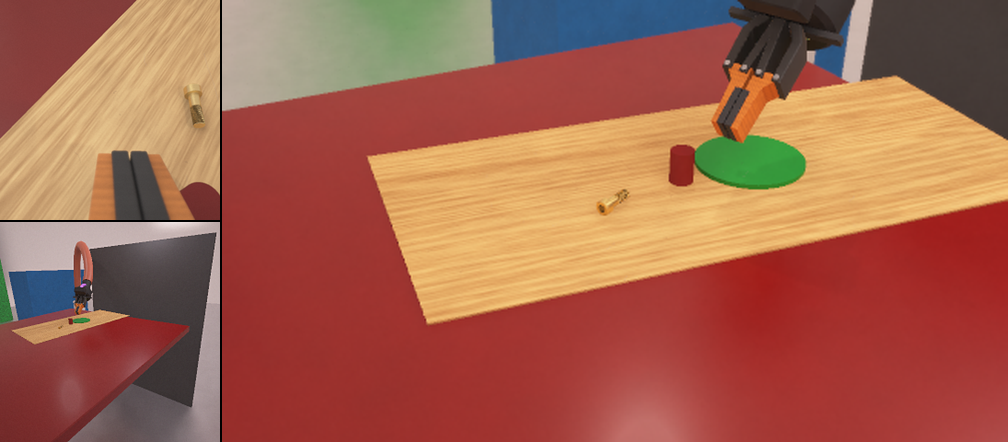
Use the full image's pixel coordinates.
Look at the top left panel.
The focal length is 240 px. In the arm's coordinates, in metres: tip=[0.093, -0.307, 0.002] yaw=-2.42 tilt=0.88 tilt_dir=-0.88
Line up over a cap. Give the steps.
Cap: at (203, 201)
Going straight down, the gripper lands at: (113, 206)
Error right in the image ~ 0.040 m
Error up in the image ~ -0.001 m
Image right, in the arm's axes = (cos(yaw), sin(yaw)) = (cos(-2.42), sin(-2.42)) = (-0.751, -0.661)
Image up, in the arm's axes = (-sin(yaw), cos(yaw)) = (0.661, -0.751)
Move = error right * image right + error up * image up = 0.040 * (-0.751, -0.661) + (-0.001) * (0.661, -0.751) = (-0.031, -0.026) m
Goal = tip + move = (0.093, -0.307) + (-0.031, -0.026) = (0.062, -0.333) m
Distance to move = sqrt((-0.031)**2 + (-0.026)**2) = 0.040 m
Lined up before moving (within 0.02 m)? 0.040 >= 0.02, so no
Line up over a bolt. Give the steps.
Bolt: at (194, 104)
Going straight down, the gripper lands at: (113, 206)
Error right in the image ~ 0.056 m
Error up in the image ~ 0.067 m
Image right, in the arm's axes = (cos(yaw), sin(yaw)) = (cos(-2.42), sin(-2.42)) = (-0.751, -0.661)
Image up, in the arm's axes = (-sin(yaw), cos(yaw)) = (0.661, -0.751)
Move = error right * image right + error up * image up = 0.056 * (-0.751, -0.661) + 0.067 * (0.661, -0.751) = (0.002, -0.087) m
Goal = tip + move = (0.093, -0.307) + (0.002, -0.087) = (0.095, -0.394) m
Distance to move = sqrt(0.002**2 + (-0.087)**2) = 0.087 m
Lined up before moving (within 0.02 m)? 0.087 >= 0.02, so no
